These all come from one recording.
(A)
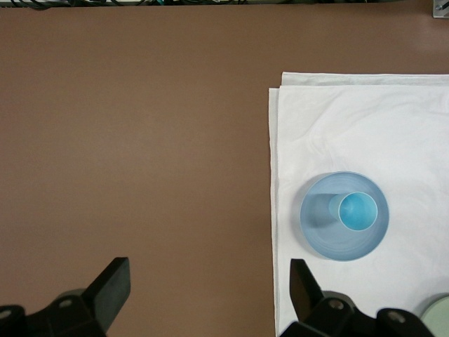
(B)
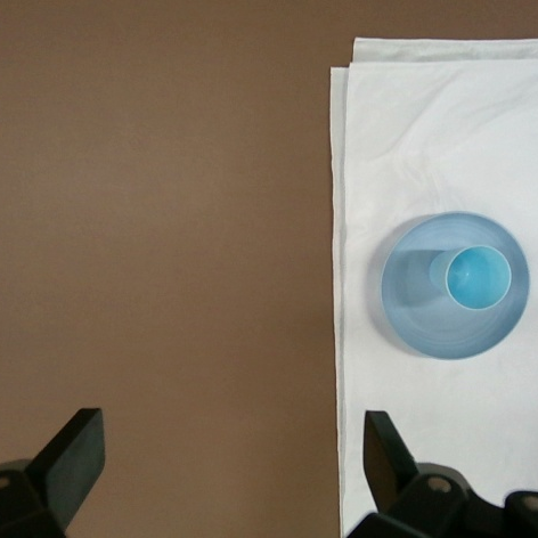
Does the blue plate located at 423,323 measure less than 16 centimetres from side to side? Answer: no
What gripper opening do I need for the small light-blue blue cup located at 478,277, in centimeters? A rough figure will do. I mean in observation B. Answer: 9 centimetres
